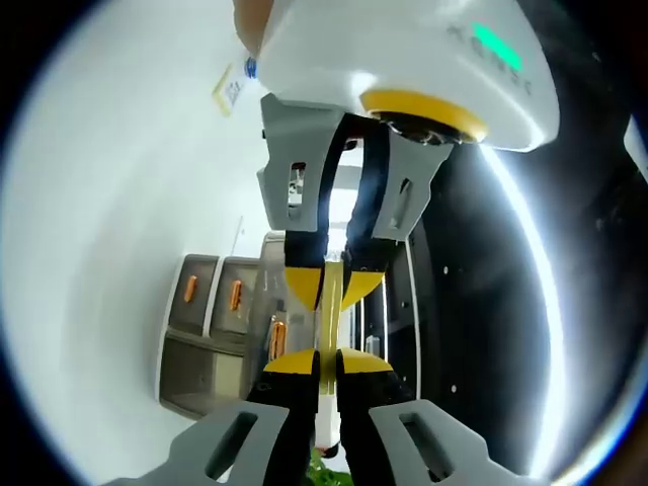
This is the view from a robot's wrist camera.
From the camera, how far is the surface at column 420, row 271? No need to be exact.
I'd say 3402 millimetres.
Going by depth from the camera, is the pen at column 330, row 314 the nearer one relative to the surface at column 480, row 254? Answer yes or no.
Yes.
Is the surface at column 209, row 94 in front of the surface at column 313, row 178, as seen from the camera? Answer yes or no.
No.
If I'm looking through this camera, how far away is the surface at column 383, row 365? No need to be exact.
Depth: 83 millimetres.
